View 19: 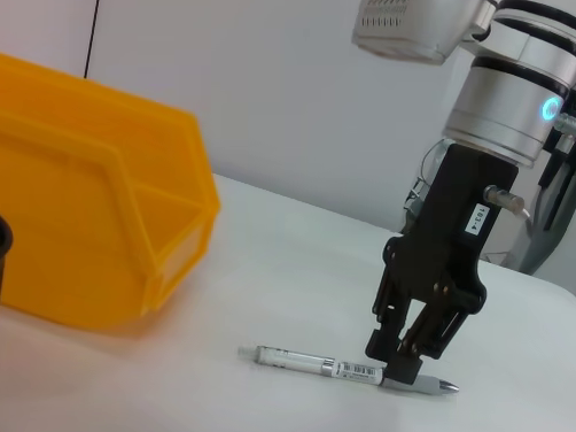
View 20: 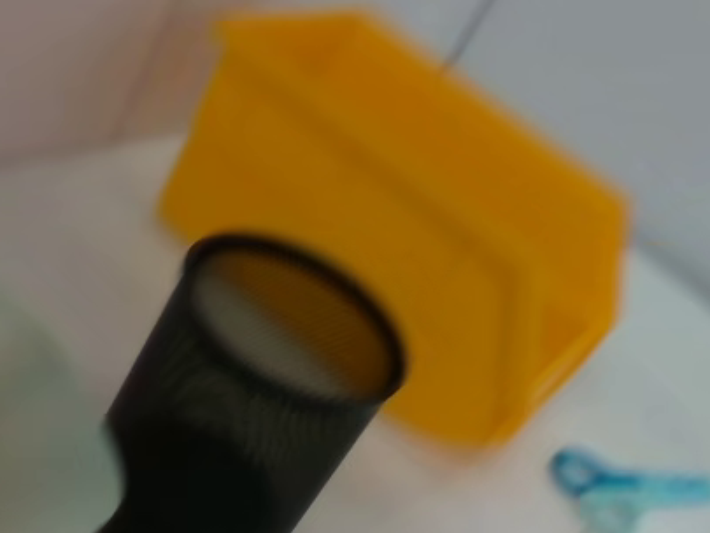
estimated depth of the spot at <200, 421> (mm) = 334
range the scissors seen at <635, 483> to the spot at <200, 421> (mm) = 286
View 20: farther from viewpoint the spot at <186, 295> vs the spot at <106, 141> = spot at <106, 141>
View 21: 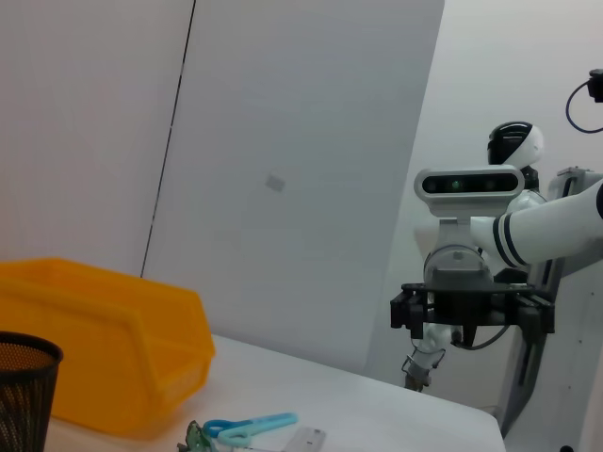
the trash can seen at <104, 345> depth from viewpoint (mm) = 505
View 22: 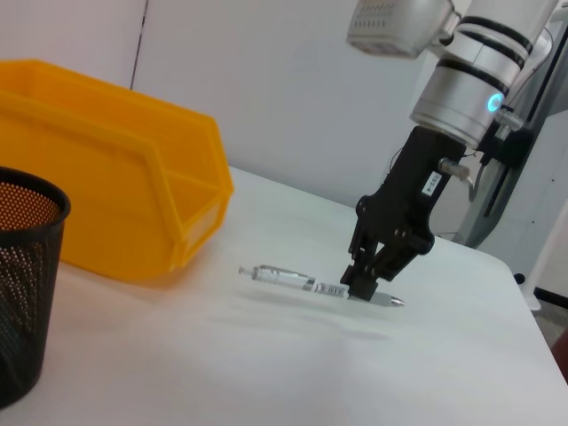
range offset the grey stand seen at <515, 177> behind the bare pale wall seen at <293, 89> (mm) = 1069
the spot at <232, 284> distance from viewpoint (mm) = 464
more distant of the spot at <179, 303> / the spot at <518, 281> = spot at <518, 281>
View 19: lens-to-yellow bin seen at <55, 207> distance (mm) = 381
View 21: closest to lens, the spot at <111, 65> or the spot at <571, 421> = spot at <111, 65>
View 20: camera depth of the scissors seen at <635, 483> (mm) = 542
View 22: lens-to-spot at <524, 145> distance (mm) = 1812
